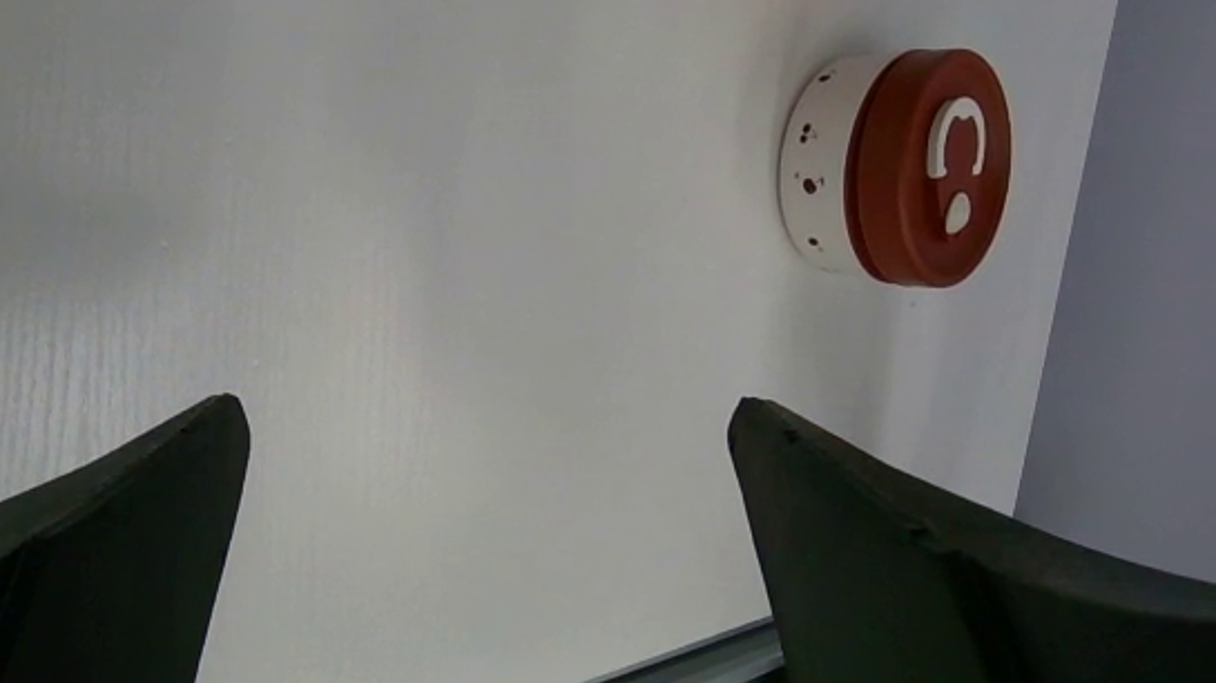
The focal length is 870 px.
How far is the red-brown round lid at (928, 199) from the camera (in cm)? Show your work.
True size: about 10.7 cm
Opposite edges: (923, 284), (938, 52)
Apparent size = sqrt((938 - 923)^2 + (284 - 52)^2) = 232 px
Distance = focal length * true size / apparent size = 870 * 10.7 / 232 = 40.1 cm
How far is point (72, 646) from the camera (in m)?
0.09
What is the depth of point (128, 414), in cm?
25.7
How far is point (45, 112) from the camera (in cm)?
23.0
